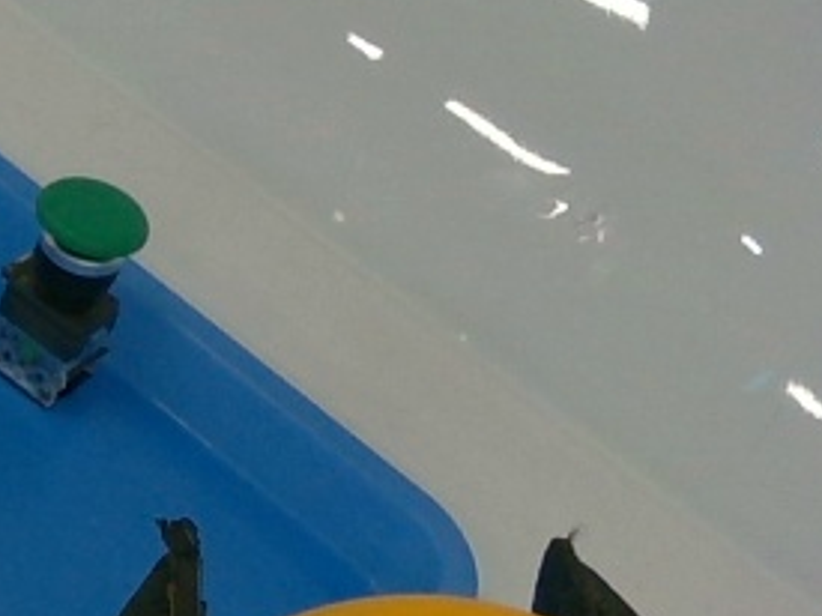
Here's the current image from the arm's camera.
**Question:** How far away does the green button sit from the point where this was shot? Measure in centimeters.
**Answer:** 38.9 cm

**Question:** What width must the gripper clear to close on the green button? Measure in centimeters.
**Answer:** 3.7 cm

